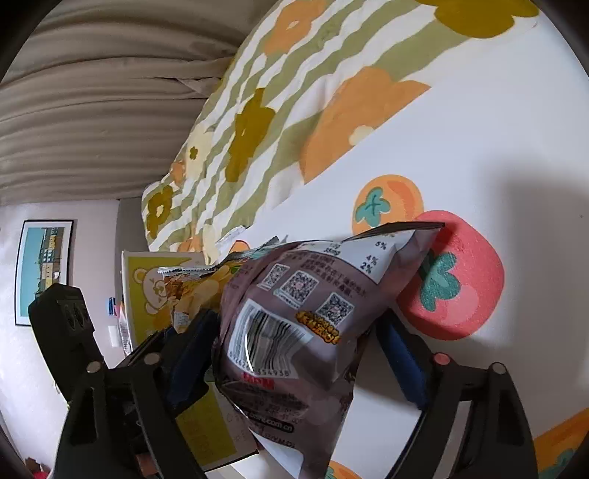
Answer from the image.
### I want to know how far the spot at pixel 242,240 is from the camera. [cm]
22.3 cm

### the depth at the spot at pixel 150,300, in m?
0.211 m

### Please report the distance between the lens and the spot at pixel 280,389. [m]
0.064 m

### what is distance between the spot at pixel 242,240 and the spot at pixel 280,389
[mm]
173 mm

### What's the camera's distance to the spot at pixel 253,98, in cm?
56.5 cm

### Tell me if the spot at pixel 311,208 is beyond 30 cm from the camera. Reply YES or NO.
NO

